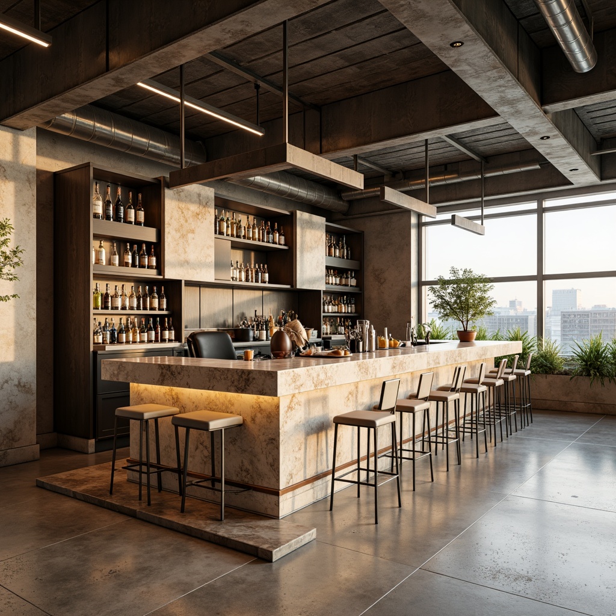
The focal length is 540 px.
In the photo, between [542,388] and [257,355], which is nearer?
[257,355]

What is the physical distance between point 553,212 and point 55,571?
8593 mm

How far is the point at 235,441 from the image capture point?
3.92 m

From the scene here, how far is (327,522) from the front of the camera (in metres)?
3.66

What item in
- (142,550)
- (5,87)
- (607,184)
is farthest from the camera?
(607,184)

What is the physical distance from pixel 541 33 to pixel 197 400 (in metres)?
4.33

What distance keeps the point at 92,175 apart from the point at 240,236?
8.24ft

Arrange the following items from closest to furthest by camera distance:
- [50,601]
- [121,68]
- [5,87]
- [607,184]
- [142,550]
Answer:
[50,601], [142,550], [121,68], [5,87], [607,184]

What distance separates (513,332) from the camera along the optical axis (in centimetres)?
905

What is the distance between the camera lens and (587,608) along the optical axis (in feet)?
8.33

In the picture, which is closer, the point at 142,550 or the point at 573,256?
the point at 142,550

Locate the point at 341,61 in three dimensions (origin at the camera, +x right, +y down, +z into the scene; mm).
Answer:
(320, -2359, 5188)

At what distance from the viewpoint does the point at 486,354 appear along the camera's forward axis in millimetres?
6766

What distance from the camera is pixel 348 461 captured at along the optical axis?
14.9ft

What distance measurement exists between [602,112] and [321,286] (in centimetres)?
457

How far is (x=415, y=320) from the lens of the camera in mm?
9852

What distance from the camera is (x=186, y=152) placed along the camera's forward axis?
6.89 m

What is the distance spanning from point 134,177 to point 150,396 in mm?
2865

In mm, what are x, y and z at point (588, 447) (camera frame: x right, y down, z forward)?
(3020, 1502, 5844)

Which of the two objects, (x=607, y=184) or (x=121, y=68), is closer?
(x=121, y=68)

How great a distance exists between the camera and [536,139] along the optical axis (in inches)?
239

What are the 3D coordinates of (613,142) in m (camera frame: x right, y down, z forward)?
(4.24, -2.30, 7.53)

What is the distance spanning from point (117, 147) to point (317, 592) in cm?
514
